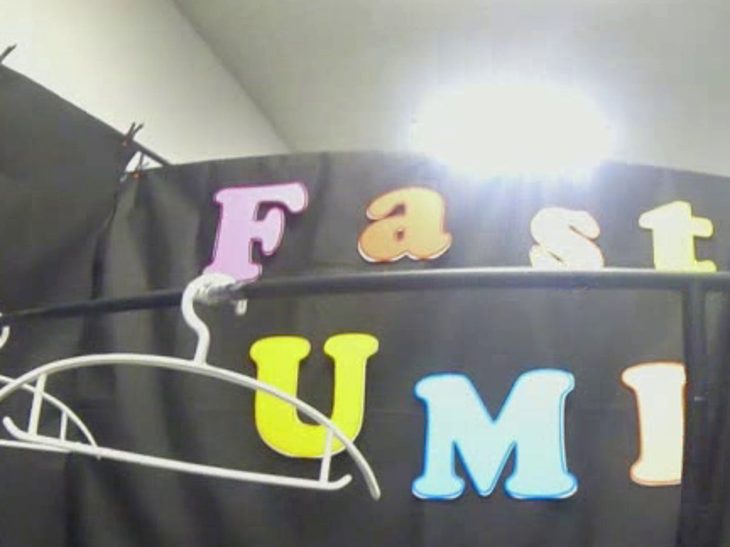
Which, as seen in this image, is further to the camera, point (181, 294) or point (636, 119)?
point (636, 119)

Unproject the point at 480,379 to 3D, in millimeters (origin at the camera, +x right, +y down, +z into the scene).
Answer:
(237, 245, 1073)

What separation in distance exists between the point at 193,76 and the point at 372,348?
7.660 feet

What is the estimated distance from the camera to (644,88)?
8.209ft

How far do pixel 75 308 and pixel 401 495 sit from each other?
748mm

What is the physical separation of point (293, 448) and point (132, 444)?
40.3 centimetres

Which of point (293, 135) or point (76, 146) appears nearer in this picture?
point (76, 146)

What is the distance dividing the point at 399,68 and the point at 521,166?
174.3 cm

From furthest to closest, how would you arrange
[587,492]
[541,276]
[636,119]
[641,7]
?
[636,119], [641,7], [587,492], [541,276]

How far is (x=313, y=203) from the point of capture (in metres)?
1.432

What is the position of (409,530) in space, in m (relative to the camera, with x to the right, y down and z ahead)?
(0.071, 0.566, 0.945)

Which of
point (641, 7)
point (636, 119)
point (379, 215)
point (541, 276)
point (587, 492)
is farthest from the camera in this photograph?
point (636, 119)

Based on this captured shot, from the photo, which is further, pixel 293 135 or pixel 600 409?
pixel 293 135

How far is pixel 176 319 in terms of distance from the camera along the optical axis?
128.9 centimetres

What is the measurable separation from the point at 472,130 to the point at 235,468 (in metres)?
2.572

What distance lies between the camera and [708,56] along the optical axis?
2.125 meters

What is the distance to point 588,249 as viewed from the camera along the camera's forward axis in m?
1.202

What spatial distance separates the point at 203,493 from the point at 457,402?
0.596 meters

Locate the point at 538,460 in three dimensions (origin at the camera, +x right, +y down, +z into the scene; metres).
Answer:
(0.335, 0.411, 0.956)

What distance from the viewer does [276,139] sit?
3.551m

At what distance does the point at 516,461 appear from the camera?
970mm

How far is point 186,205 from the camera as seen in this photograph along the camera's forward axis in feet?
4.978

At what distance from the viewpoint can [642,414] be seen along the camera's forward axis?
0.943 m
